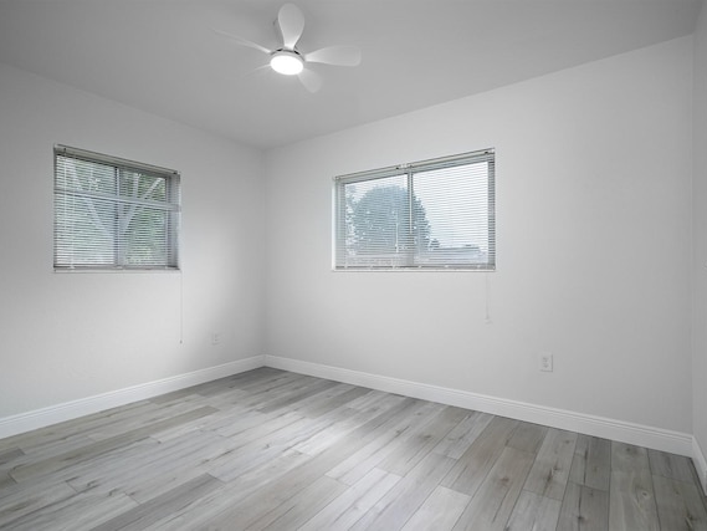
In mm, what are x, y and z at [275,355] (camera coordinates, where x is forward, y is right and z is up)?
(4377, -899, -1031)

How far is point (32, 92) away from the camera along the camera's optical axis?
2712mm

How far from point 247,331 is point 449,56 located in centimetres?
330

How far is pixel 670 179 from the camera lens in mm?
2312

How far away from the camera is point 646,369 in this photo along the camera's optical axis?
2.37 meters

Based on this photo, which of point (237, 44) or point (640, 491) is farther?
point (237, 44)

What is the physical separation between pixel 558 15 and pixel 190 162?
319cm

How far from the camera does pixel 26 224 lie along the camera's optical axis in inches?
106

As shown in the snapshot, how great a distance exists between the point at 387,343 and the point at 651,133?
2.47m

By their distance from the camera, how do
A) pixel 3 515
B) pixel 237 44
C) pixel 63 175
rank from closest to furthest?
pixel 3 515 → pixel 237 44 → pixel 63 175

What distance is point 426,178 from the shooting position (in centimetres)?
337

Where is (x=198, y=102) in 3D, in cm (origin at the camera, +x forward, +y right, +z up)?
(318, -130, 136)

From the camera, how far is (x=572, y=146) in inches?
103

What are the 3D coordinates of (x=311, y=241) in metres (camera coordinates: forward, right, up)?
(4.07, -0.45, 0.25)

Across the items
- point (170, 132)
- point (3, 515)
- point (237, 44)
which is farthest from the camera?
point (170, 132)

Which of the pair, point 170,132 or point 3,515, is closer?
point 3,515

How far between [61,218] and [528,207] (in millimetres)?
3507

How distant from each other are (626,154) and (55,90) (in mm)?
4026

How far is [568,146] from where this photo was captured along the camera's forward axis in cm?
263

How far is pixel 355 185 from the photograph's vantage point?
385cm

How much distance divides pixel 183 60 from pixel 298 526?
281 centimetres

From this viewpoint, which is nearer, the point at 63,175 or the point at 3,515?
the point at 3,515

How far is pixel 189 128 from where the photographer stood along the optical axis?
12.2 ft
